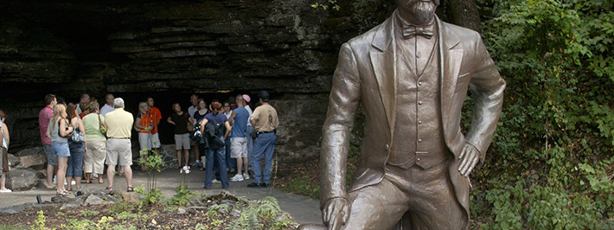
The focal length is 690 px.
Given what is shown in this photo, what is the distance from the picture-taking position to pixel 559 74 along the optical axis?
28.0 ft

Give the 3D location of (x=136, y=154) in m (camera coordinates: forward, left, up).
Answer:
(19.64, 4.98, -1.15)

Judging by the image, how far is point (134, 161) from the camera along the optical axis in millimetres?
18170

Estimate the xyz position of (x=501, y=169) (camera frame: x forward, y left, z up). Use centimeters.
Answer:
(897, -241, -69)

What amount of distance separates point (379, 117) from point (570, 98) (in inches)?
225

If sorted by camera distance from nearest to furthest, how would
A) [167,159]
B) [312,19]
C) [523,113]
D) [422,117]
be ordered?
[422,117]
[523,113]
[312,19]
[167,159]

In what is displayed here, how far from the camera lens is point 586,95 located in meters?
8.66

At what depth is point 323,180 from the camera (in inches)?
139

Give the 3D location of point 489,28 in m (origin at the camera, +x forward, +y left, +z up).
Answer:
(9.72, -2.45, 1.18)

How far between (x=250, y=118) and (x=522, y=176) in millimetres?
5441

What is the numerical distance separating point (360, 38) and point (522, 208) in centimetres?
532

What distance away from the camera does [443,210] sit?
3.58 metres

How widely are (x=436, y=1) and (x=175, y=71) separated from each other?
48.7 feet

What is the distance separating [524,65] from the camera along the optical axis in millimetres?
8601

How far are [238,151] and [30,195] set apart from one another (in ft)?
13.3

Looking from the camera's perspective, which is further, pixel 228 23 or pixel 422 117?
pixel 228 23

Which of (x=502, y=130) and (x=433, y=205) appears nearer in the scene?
(x=433, y=205)

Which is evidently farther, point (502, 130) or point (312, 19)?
point (312, 19)

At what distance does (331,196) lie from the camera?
3.43 metres

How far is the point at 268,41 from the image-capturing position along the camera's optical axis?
15919 millimetres

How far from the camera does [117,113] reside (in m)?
11.1

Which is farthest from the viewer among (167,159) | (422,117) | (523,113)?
(167,159)

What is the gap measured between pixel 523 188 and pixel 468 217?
5015mm
